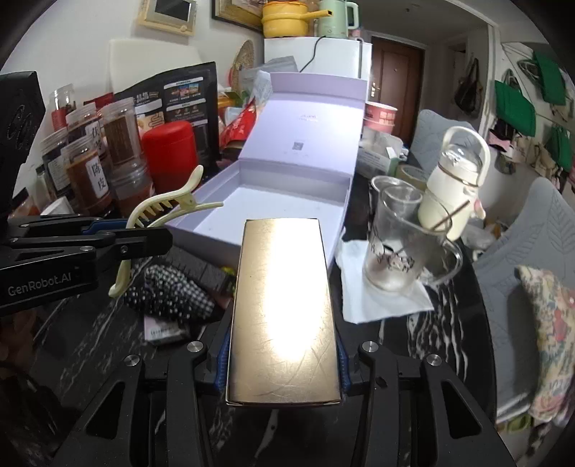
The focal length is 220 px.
Q1. For this photo, is the point at [273, 313] or the point at [345, 313] closer to the camera?
A1. the point at [273, 313]

Q2. What distance is there between the point at [198, 287] and the point at [273, 313]? A rough figure will do. Write numbers in words.
A2. sixteen centimetres

Q3. How far is the point at [426, 316] from where the picture was taken? A rough figure will do. Write numbers in words.
A3. twenty-two centimetres

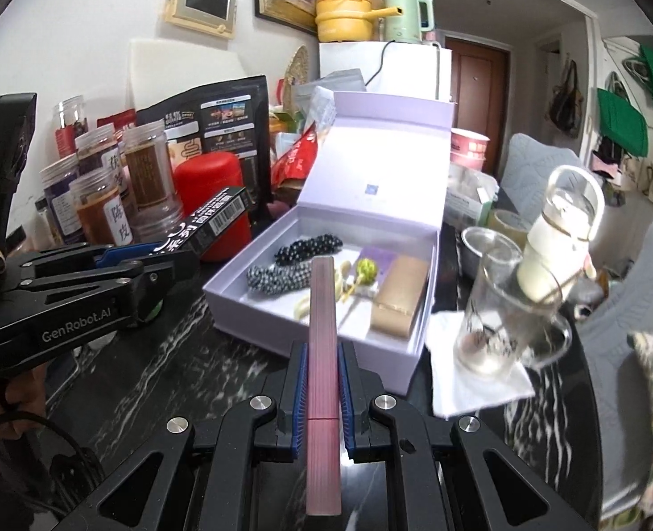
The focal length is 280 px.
Q4. For this photo, is the point at [372, 56] or the point at [208, 383] closer to the camera?
A4. the point at [208, 383]

Q5. What distance is there between the point at [208, 383] and the point at [515, 433]? A rough figure will do. Write numbers in words.
A5. thirty centimetres

Q6. How far is the point at [215, 113] from where the picture was taken? A rough figure will do. Write numbers in words.
A6. thirty-eight centimetres

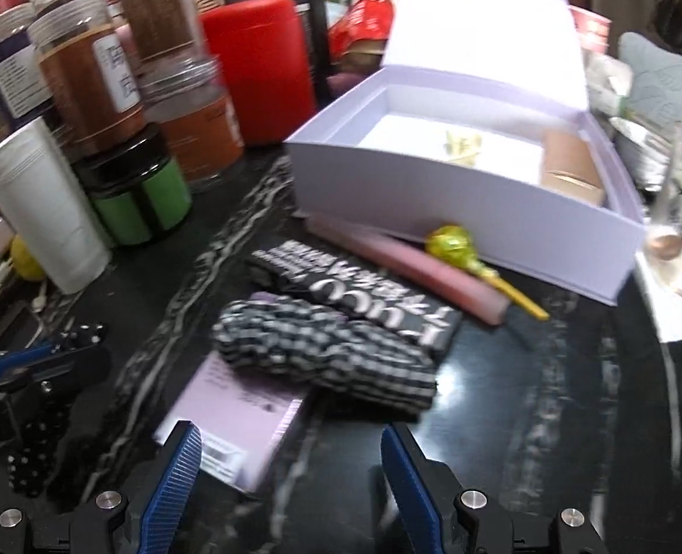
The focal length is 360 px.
Q7. For this photo, is the point at [262, 69] or the point at [73, 478] closer to the camera?
A7. the point at [73, 478]

Q8. What distance is there between the point at [273, 247] and the point at [533, 332]? A rough figure will do. Write numbers in words.
A8. fifteen centimetres

Q9. How far is the point at [54, 413] from where the picture was taken? A rough figure will do. Write numbers in words.
A9. twelve centimetres

